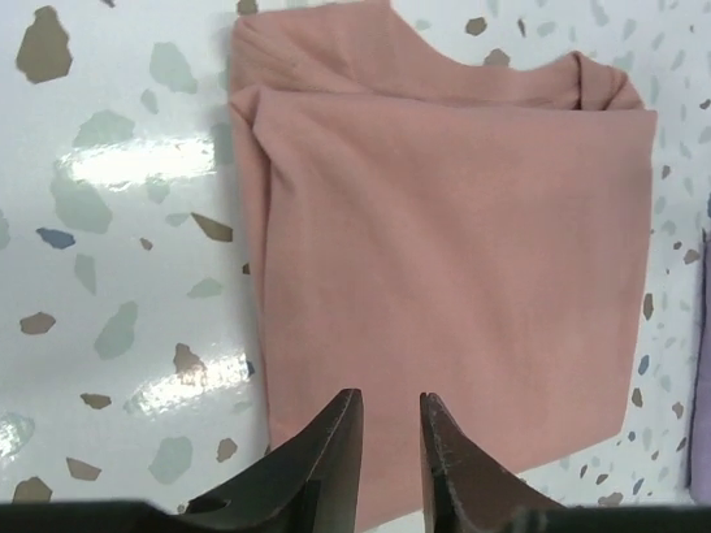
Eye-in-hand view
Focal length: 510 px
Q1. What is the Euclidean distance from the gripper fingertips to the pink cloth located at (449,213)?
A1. 12.0 centimetres

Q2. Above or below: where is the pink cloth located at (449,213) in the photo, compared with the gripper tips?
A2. above

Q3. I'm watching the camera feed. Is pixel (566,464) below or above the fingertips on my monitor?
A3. below

